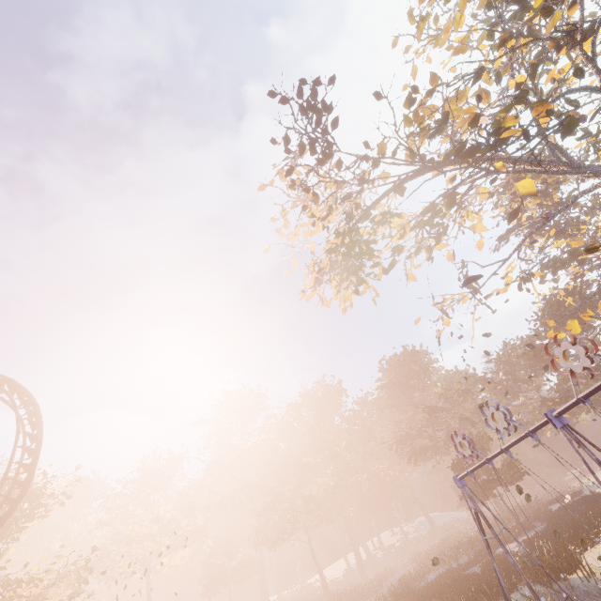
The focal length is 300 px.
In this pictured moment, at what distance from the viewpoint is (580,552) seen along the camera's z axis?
55.0 feet

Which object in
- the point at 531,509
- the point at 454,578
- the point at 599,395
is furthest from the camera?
the point at 531,509

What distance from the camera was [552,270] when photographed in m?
30.7

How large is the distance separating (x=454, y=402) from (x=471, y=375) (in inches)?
291

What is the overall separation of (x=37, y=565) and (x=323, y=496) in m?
42.7

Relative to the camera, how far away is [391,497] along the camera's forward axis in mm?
74125

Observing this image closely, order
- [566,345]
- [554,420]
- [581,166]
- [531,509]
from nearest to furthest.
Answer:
1. [566,345]
2. [554,420]
3. [581,166]
4. [531,509]

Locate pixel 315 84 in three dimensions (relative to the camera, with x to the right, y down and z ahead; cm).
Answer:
(74, -1033, 1440)

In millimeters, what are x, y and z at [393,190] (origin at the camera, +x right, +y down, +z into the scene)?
(6005, -7091, 19312)

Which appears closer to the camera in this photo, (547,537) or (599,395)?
(547,537)

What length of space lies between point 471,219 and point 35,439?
3510 centimetres

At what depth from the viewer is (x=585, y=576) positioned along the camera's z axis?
43.8 ft

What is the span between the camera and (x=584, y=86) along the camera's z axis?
1122 cm

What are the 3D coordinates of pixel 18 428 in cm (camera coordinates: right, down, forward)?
(-1708, 776, 1819)

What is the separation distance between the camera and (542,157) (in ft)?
114

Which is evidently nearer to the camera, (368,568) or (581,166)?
(581,166)

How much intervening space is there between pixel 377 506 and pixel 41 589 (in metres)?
70.6

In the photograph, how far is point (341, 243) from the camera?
19.1 meters

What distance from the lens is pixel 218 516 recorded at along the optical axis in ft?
187

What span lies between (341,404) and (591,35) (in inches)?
2796

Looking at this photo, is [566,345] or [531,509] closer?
[566,345]

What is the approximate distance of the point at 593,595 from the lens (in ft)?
40.7

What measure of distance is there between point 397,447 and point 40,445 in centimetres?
4360
